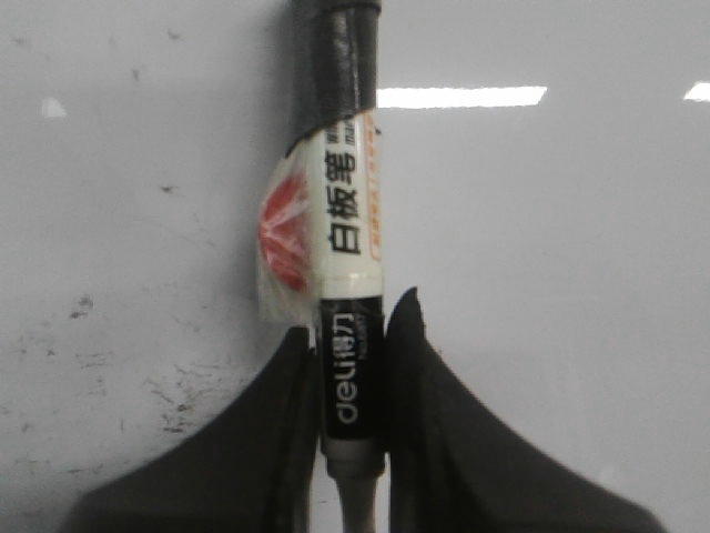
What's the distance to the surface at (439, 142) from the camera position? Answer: 14.9 cm
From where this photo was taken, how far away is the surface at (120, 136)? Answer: 14.2 cm
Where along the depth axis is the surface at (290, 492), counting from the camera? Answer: 6.6 cm
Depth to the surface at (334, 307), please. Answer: 10.6 cm
